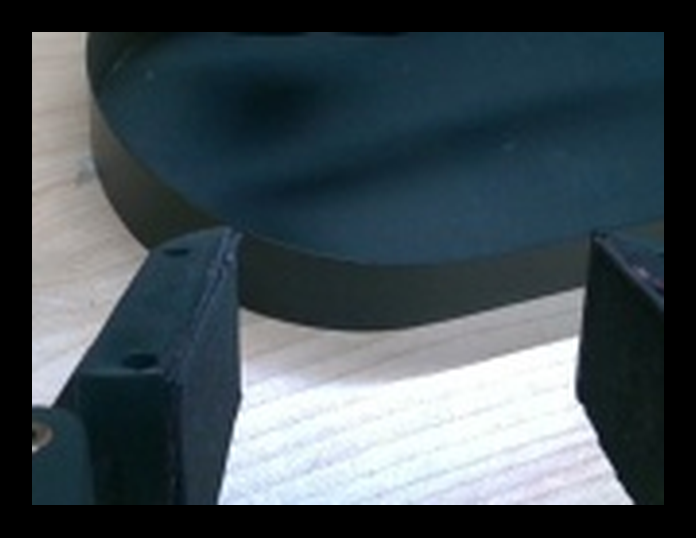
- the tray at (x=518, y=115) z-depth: 29.6 centimetres.
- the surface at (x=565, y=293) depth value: 25.1 centimetres.
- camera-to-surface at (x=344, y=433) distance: 20.8 centimetres.
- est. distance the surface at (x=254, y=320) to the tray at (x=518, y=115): 13.0 centimetres.
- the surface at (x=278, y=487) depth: 19.5 centimetres.
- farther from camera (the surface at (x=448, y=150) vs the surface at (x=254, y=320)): The surface at (x=448, y=150).
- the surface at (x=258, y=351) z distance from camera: 21.7 centimetres.
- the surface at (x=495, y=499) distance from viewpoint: 20.4 centimetres.
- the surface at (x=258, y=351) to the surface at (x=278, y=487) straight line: 3.7 centimetres.
